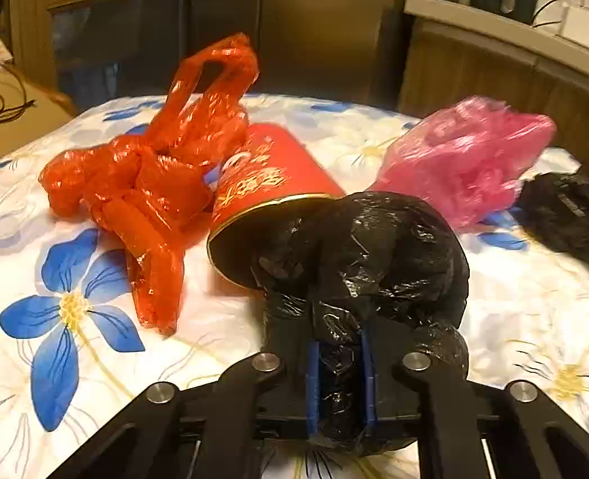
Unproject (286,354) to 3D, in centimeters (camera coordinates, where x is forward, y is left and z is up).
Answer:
(8.9, 0.3, -3.0)

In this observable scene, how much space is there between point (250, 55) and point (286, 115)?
0.180m

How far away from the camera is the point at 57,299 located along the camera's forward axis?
0.481 feet

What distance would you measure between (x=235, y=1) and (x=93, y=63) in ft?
1.623

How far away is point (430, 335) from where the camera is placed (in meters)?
0.110

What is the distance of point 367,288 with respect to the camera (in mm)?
101

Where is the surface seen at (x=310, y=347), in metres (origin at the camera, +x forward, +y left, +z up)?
(0.090, -0.004, -0.029)

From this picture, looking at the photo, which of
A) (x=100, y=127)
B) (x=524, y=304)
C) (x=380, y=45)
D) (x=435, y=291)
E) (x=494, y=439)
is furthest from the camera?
(x=380, y=45)

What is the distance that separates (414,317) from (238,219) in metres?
0.078

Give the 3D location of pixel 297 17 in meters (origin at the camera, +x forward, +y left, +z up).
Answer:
(0.741, 0.008, 0.548)

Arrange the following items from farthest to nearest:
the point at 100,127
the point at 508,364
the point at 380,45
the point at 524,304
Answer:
the point at 380,45, the point at 100,127, the point at 524,304, the point at 508,364

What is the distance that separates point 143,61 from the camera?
1024 mm

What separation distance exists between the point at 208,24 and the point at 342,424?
114.9 cm

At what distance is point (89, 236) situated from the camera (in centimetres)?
18.2

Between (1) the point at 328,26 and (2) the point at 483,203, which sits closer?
(2) the point at 483,203

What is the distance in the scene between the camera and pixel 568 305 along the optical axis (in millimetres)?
162

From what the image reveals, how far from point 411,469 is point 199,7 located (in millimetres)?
1220

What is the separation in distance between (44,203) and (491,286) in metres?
0.299

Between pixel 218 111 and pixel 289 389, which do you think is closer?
pixel 289 389

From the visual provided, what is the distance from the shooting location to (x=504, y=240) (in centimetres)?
20.8

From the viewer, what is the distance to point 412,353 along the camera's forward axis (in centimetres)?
8.0

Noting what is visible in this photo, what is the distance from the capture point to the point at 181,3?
0.968 m

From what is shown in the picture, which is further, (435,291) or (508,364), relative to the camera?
(508,364)
